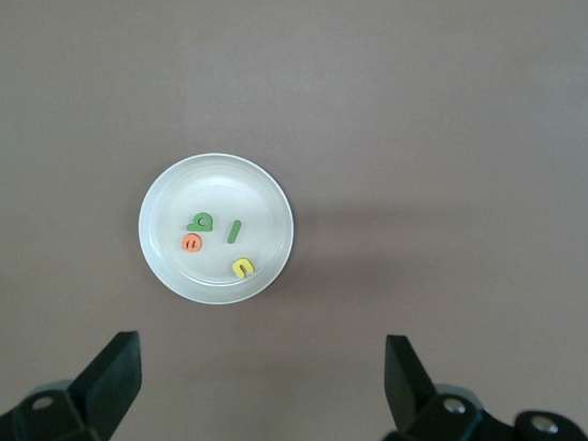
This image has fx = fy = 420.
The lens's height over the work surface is 551 millimeters.
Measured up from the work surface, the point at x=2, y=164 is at 0 millimeters.
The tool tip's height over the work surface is 395 millimeters.
